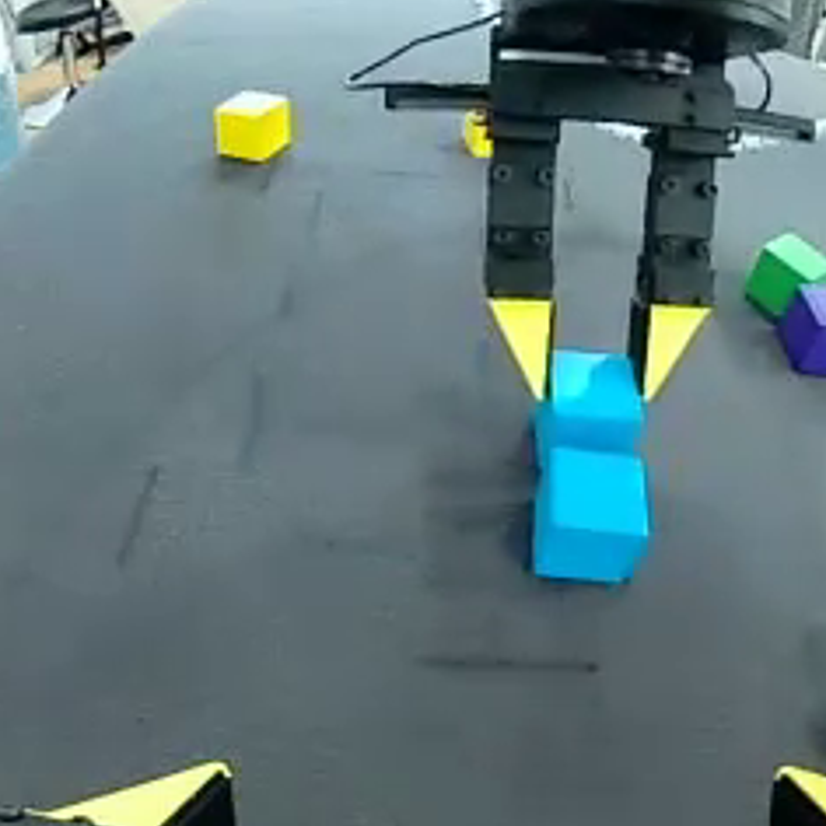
After rotating the picture a whole turn, is the blue cube at [593, 502] on the right or left of the yellow cube at [250, 124]?
right

If you cropped rows off the bottom of the photo one at a time, which of the blue cube at [593, 502] or the yellow cube at [250, 124] would disappear first?
the blue cube

Would the blue cube at [593, 502] need a longer hook than the yellow cube at [250, 124] to pull it in to the camera?
no

If you cropped rows off the bottom of the photo one at a time, which of the blue cube at [593, 502] or the yellow cube at [250, 124] would disappear first?
the blue cube

